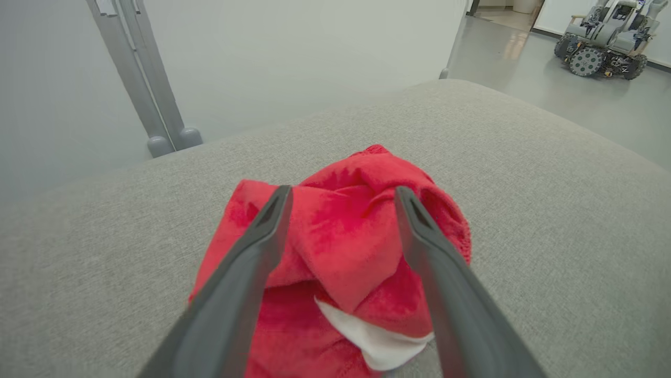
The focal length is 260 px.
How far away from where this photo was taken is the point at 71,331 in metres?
0.148

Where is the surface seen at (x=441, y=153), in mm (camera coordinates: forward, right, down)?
(316, 132, -33)

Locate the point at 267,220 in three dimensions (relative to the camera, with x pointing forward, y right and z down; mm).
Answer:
(87, -23, 14)

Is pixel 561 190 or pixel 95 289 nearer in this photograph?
pixel 95 289

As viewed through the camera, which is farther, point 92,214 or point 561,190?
point 561,190

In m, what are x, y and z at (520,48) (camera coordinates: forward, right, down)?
(2.586, 1.933, -1.367)

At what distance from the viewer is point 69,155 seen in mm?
464

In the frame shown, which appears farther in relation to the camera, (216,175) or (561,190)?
(561,190)

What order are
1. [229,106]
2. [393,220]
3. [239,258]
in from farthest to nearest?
[229,106]
[393,220]
[239,258]

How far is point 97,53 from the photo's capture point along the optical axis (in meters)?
0.411

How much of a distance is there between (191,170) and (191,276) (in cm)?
13.1

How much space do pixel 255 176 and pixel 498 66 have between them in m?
2.513

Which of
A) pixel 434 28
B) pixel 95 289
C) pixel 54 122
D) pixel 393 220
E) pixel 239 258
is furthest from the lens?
pixel 434 28

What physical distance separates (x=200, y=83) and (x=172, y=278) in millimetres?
477

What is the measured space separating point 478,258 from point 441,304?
0.174 meters

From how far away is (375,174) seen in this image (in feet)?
0.437

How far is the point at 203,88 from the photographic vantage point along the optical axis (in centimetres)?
54.1

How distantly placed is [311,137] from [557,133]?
0.388 m

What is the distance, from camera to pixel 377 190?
130 mm

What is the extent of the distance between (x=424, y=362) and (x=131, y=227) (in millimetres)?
242

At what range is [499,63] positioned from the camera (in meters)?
2.135

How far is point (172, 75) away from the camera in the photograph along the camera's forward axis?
1.622ft

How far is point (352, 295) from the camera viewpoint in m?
0.105
